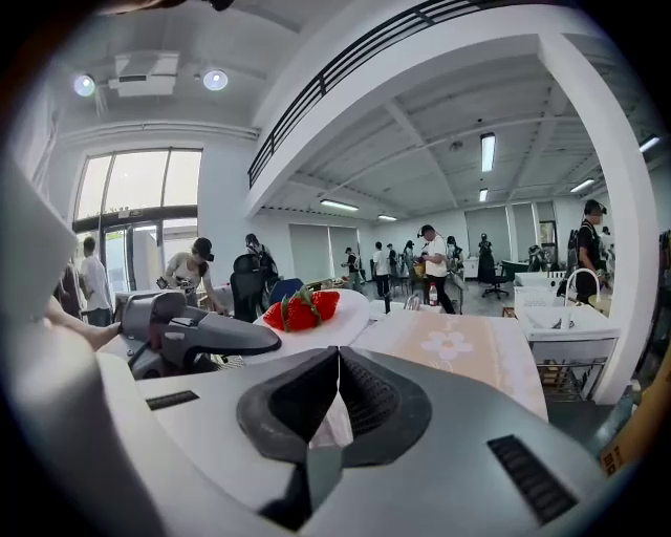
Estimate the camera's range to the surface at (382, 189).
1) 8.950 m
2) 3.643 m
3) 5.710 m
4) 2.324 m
2) 3.643 m

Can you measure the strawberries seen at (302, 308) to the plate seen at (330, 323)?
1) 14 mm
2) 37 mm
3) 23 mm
2) 37 mm

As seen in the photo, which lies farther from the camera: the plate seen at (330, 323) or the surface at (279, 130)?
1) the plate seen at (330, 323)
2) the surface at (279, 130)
2) the surface at (279, 130)

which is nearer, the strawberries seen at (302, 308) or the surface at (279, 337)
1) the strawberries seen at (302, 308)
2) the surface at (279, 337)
2) the surface at (279, 337)

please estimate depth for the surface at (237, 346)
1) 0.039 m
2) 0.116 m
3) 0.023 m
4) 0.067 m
2) 0.116 m

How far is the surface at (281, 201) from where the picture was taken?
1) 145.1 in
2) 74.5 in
1) 145.1 in

